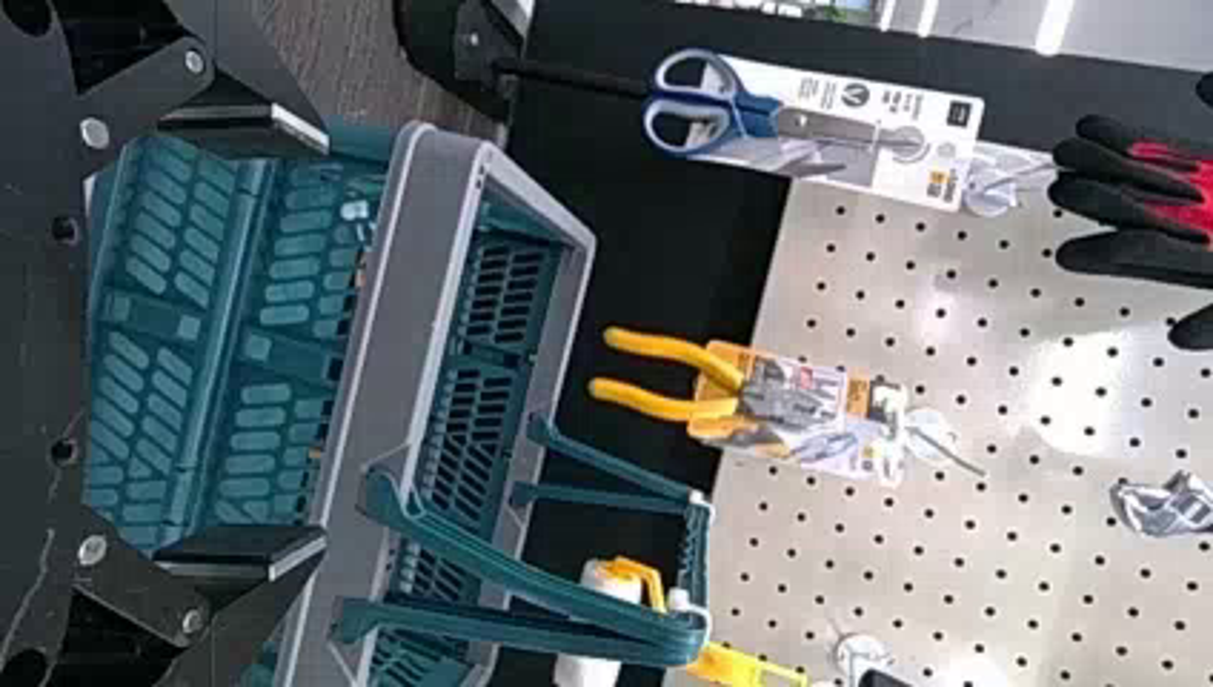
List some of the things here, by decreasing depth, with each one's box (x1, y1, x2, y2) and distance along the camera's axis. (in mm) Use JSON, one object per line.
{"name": "blue handled scissors", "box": [644, 49, 921, 157], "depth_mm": 397}
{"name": "red black glove", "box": [1050, 114, 1213, 349], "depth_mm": 329}
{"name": "teal plastic shopping basket", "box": [86, 126, 709, 687], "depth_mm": 229}

